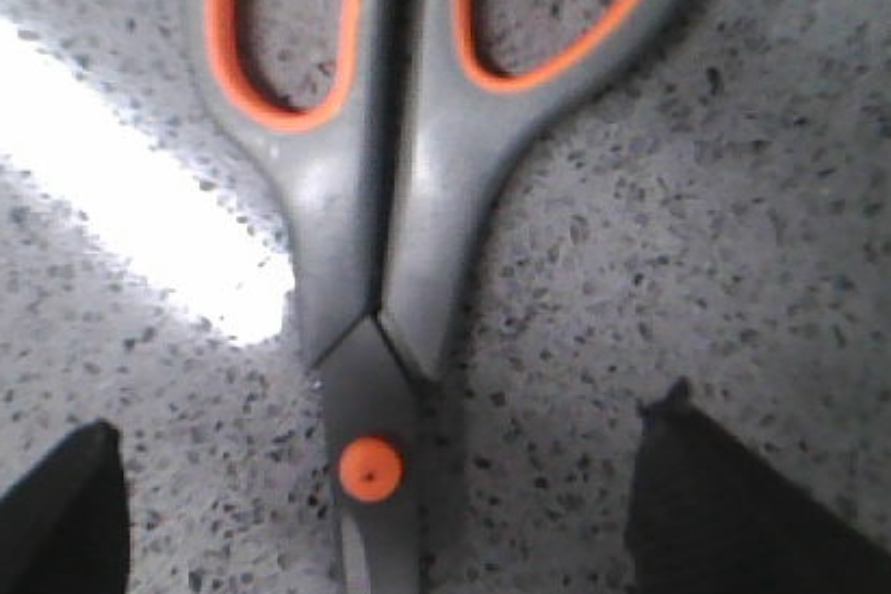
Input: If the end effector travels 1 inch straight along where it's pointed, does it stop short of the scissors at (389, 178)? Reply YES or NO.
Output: YES
